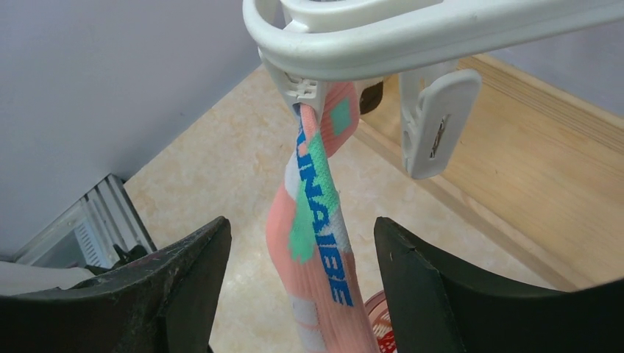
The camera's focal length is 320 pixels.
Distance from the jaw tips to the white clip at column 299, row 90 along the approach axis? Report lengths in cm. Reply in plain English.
Along the gripper's pointing direction, the white clip at column 299, row 90 lies ahead of the fingertips by 3.2 cm.

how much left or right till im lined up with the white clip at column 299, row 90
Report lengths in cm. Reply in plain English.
The lateral move that lines the hand up with the white clip at column 299, row 90 is 0.1 cm left.

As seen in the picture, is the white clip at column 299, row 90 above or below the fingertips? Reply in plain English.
In the picture, the white clip at column 299, row 90 is above the fingertips.

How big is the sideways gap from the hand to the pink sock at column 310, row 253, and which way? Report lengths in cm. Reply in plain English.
To be in line with the pink sock at column 310, row 253, the fingertips should slide 0.3 cm right.

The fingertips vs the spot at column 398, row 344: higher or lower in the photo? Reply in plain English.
The fingertips are higher in the photo.

